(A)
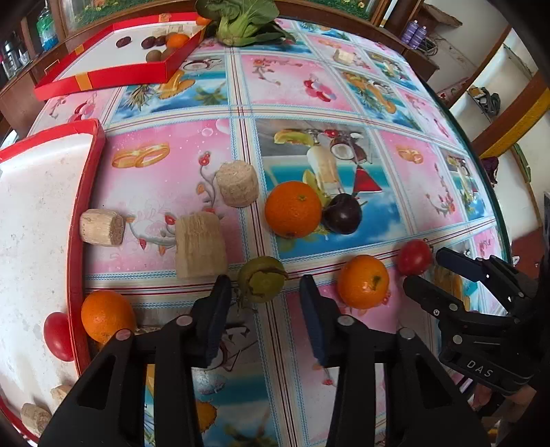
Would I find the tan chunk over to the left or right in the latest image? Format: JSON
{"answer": "left"}

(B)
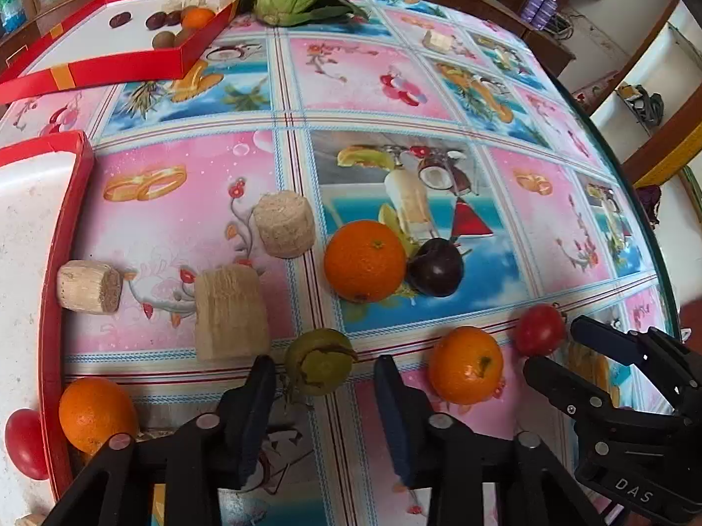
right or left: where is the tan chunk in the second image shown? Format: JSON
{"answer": "left"}

